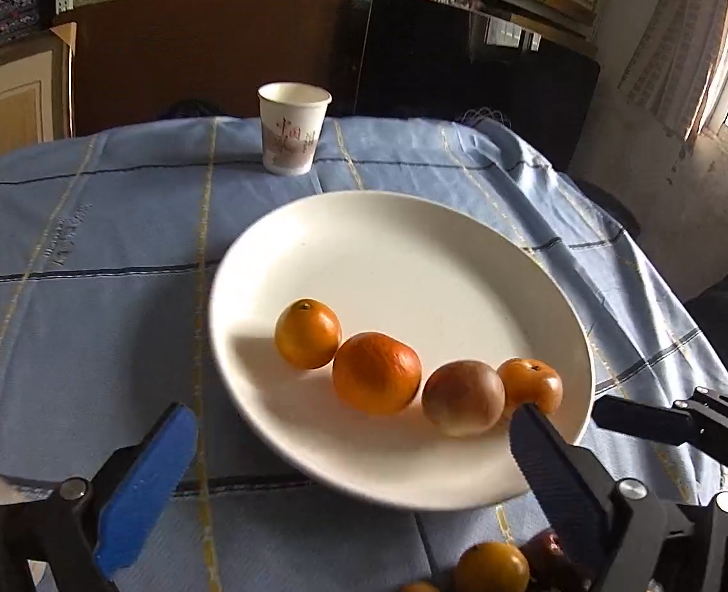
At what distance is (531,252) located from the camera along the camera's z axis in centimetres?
38.0

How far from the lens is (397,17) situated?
919mm

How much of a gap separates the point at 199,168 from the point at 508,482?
0.39m

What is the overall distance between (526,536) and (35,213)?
47.7cm

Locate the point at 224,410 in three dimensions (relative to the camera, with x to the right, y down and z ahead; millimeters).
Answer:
(-77, 64, 202)

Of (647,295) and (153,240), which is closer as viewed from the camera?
(153,240)

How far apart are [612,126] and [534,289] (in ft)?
4.80

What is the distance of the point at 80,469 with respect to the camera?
0.508ft

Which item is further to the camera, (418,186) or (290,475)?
(418,186)

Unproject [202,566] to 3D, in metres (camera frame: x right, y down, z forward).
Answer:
(-0.075, 0.128, 0.142)

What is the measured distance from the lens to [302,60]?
3.291 feet

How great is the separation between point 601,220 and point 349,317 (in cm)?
39.2

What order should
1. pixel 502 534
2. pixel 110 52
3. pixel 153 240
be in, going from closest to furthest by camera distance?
1. pixel 502 534
2. pixel 153 240
3. pixel 110 52

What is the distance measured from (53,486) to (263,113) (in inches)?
13.86

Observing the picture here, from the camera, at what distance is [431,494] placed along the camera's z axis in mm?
167

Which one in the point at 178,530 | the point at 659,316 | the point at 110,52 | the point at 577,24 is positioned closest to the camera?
the point at 178,530

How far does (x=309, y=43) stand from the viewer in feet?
3.20

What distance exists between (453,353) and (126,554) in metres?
0.23

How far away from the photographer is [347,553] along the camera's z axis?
162 mm

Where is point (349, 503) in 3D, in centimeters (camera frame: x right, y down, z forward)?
(-0.7, 10.6, 18.1)

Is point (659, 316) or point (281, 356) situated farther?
point (659, 316)

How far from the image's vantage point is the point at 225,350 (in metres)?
0.19

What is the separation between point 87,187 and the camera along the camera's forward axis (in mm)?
317
